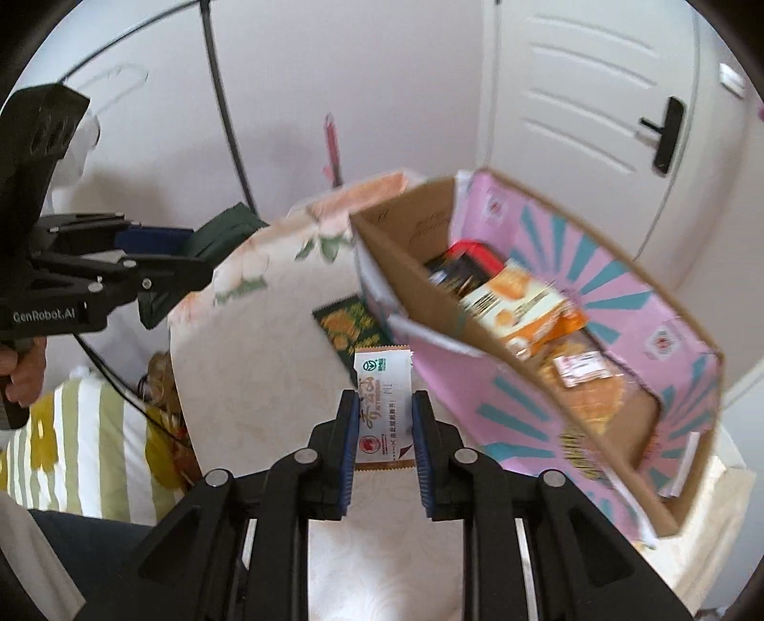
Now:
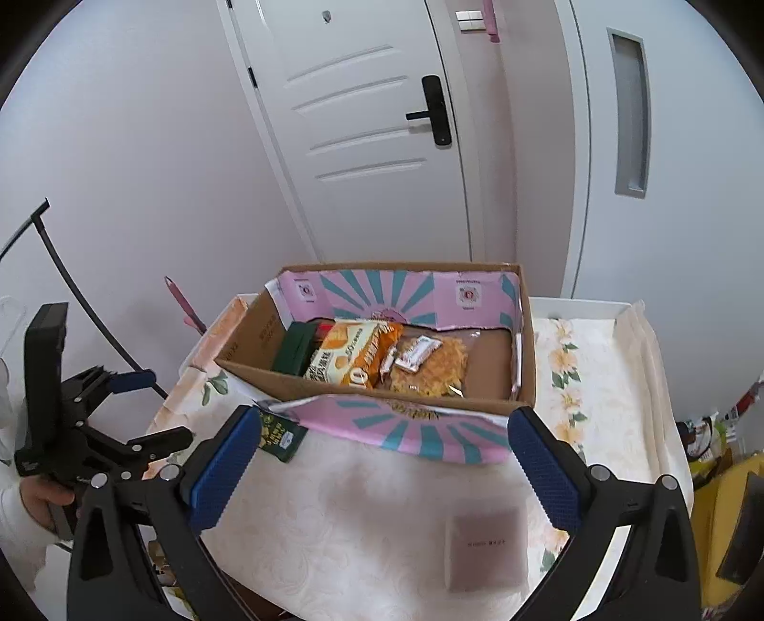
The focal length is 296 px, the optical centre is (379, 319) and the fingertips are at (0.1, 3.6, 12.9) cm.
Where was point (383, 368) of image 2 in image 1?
[537, 356]
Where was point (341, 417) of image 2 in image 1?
[471, 386]
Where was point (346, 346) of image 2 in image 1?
[520, 303]
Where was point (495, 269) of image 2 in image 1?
[706, 342]
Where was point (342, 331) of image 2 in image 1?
[520, 282]
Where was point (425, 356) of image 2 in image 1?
[590, 378]
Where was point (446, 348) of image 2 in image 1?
[610, 383]
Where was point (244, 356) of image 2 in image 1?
[395, 234]
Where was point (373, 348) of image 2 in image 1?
[547, 327]
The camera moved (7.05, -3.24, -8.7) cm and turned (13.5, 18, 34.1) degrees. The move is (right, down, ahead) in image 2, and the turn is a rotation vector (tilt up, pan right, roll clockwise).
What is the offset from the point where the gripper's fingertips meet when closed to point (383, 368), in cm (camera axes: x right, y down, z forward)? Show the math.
In image 1: (537, 356)
Lens distortion: too large to triangulate
Estimated depth ≈ 33.7 cm
Right of the camera = (x - centre x) * depth / focal length = (383 - 379) * 33.7 / 296 = 0.5 cm
Down from the camera = (y - centre y) * depth / focal length = (368 - 319) * 33.7 / 296 = 5.6 cm
Offset = (right, down, depth) - fingertips = (0.5, 5.6, 33.7) - (0.1, 3.6, 12.9) = (0.4, 2.0, 20.8) cm
If I closed now, would that point be between the fingertips? no
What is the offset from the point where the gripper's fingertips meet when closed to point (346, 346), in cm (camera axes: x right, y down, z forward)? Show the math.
In image 1: (520, 303)
Lens distortion: too large to triangulate
Estimated depth ≈ 33.1 cm
Right of the camera = (x - centre x) * depth / focal length = (346 - 379) * 33.1 / 296 = -3.7 cm
Down from the camera = (y - centre y) * depth / focal length = (346 - 319) * 33.1 / 296 = 3.0 cm
Offset = (right, down, depth) - fingertips = (-3.7, 3.0, 33.1) - (0.1, 3.6, 12.9) = (-3.8, -0.6, 20.2) cm
If I closed now, would that point be between the fingertips? no
